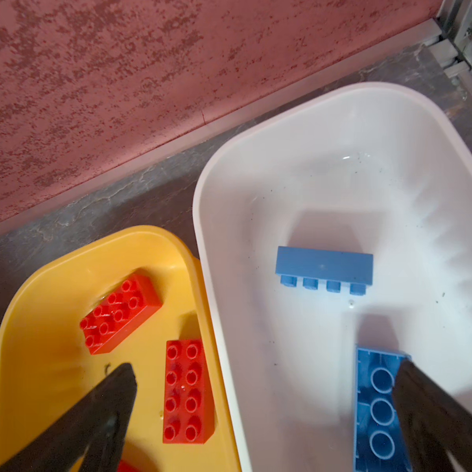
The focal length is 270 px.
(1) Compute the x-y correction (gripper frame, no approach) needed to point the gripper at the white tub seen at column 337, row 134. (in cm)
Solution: right by 6.1cm / up by 5.7cm
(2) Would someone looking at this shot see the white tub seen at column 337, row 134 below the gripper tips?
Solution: no
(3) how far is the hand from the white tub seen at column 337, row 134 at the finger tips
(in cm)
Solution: 16.8cm
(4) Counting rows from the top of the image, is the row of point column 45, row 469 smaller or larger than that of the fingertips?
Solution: larger
